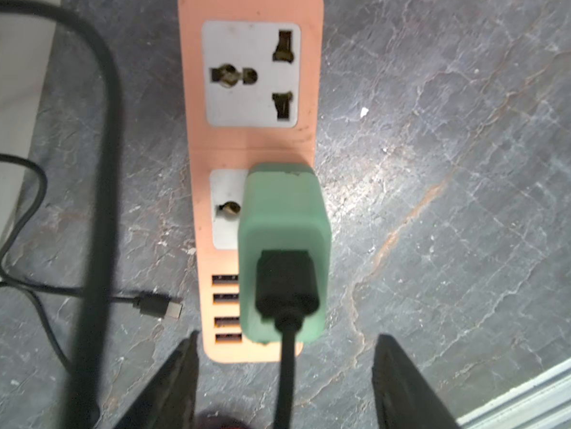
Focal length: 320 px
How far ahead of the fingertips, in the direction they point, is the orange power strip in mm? 56 mm.
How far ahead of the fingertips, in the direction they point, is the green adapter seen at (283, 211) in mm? 20 mm.
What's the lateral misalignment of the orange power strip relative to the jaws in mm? Left by 10 mm.
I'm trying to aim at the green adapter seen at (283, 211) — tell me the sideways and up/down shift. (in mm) Right by 0 mm, up by 37 mm.
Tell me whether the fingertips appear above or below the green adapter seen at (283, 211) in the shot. Below.
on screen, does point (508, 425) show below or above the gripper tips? Below.
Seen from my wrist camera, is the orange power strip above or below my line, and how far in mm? Up by 89 mm.
